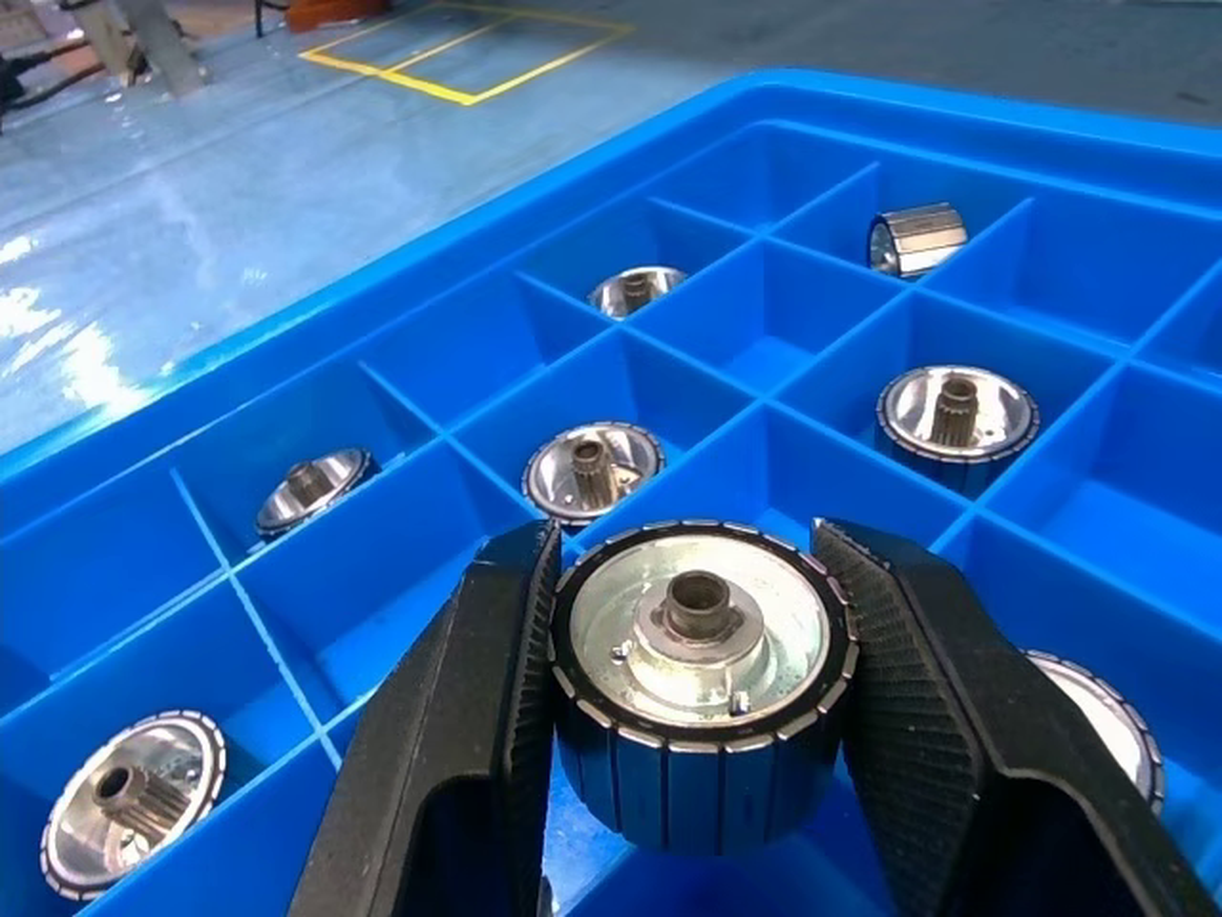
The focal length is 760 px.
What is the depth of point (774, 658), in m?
0.08
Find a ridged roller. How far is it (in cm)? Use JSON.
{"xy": [699, 679], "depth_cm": 7.6}
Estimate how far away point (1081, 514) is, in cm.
17.9
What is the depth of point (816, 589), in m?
0.09
